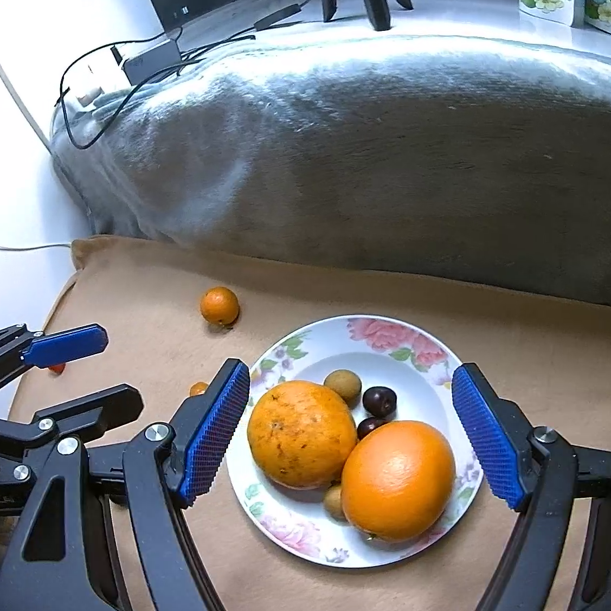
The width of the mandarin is 4.0 cm.
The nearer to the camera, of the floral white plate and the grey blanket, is the grey blanket.
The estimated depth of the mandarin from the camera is 28.2 cm.
